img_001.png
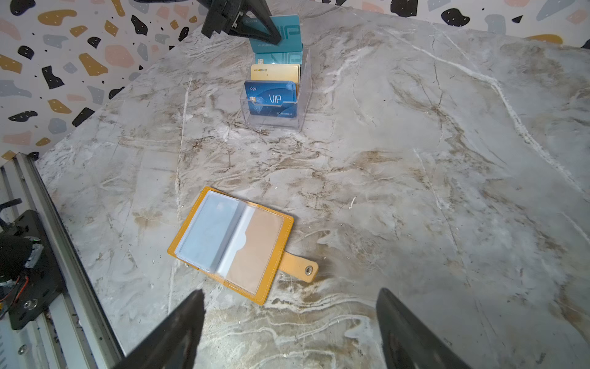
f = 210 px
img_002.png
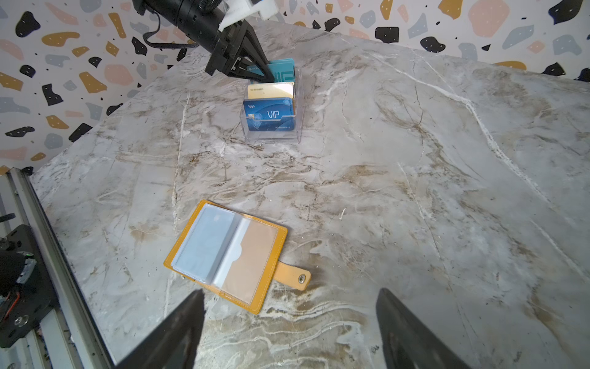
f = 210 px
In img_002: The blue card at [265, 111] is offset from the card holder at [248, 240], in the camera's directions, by 1.3 centimetres right, 19.1 centimetres up and 7.8 centimetres forward.
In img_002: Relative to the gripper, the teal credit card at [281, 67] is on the left.
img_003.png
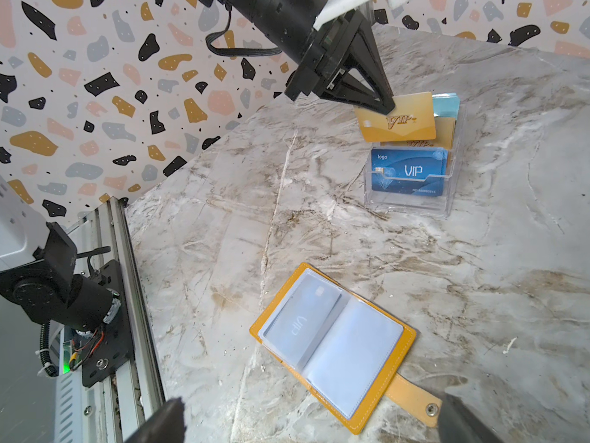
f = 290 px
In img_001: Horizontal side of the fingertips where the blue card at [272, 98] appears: left
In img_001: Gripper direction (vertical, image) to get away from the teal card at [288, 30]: down.
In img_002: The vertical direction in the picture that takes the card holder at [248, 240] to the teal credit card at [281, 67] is up.
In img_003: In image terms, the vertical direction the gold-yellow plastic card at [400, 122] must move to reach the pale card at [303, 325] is down.
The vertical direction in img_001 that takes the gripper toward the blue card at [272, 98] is up.
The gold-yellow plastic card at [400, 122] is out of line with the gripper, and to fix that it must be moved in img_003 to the left.
